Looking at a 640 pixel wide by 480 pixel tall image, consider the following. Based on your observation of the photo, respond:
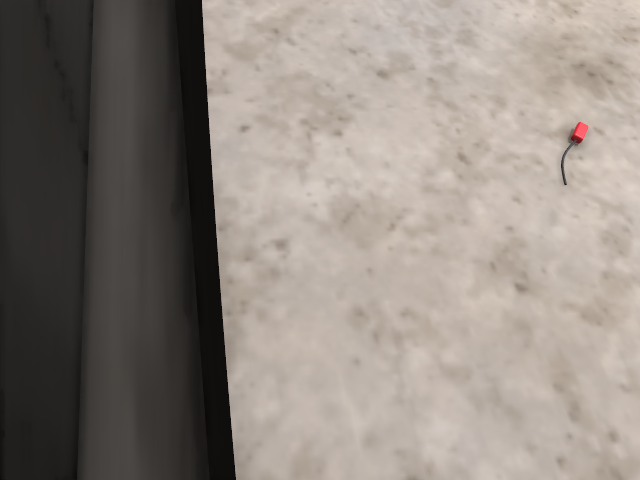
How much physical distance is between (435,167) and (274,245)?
219 mm

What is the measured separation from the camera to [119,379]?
0.495m

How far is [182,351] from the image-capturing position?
1.692 feet

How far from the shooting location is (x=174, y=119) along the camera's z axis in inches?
25.74

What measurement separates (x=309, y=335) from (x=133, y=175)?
0.821 ft

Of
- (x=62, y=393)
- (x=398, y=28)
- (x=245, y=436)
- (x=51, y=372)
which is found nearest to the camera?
(x=51, y=372)

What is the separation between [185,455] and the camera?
47.1cm

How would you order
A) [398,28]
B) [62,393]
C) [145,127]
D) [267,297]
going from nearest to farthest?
[62,393] < [267,297] < [145,127] < [398,28]

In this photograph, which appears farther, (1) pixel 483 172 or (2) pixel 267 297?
(1) pixel 483 172

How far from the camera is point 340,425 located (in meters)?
0.502

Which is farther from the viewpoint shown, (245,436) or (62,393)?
(245,436)

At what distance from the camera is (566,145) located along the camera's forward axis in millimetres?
726

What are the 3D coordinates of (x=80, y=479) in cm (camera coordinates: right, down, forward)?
(-18.6, 18.6, 45.1)

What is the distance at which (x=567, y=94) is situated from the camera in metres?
0.778

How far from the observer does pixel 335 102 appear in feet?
2.314

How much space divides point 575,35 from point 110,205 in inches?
27.31

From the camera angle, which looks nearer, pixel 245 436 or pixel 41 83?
pixel 41 83

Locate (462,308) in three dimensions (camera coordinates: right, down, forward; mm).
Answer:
(142, 68, 581)

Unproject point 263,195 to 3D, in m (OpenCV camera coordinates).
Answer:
(-0.060, -0.047, 0.617)

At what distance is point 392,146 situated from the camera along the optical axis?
0.682m

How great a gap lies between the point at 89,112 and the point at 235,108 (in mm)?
160

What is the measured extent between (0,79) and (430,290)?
0.414 metres

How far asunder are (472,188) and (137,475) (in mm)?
452
